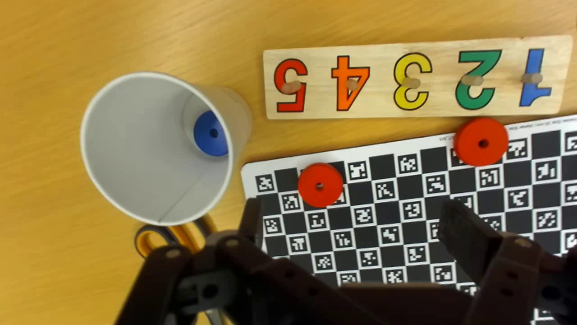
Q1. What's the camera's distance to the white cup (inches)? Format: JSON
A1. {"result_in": 9}

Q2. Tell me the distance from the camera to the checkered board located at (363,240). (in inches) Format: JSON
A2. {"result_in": 11}

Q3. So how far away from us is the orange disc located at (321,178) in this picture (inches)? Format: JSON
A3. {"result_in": 11}

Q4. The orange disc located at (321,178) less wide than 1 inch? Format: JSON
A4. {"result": false}

